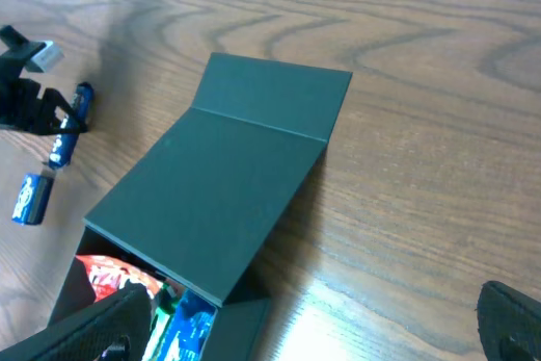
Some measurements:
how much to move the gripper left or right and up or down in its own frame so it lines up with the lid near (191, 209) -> Left 11.7 centimeters, down 8.8 centimeters.
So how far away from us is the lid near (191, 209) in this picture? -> 33.1 centimeters.
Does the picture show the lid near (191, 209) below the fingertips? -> No.
